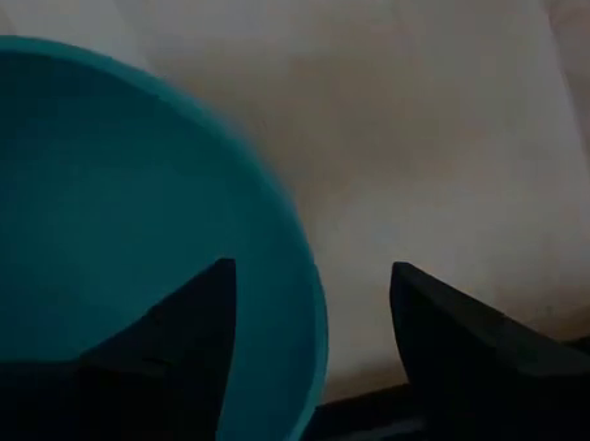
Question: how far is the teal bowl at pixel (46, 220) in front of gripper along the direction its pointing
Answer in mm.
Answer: 66

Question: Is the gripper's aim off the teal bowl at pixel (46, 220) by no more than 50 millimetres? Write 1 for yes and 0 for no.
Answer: 0

